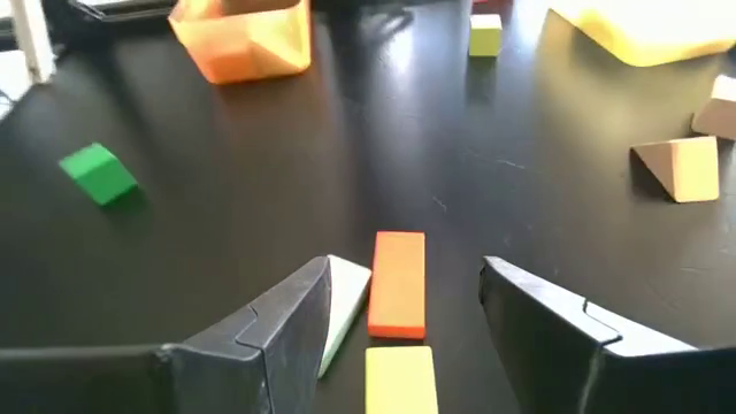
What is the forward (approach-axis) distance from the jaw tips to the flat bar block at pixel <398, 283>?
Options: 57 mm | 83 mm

83 mm

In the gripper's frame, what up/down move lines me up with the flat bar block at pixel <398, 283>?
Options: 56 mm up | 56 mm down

56 mm down

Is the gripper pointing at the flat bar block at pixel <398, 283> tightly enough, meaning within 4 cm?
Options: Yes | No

No

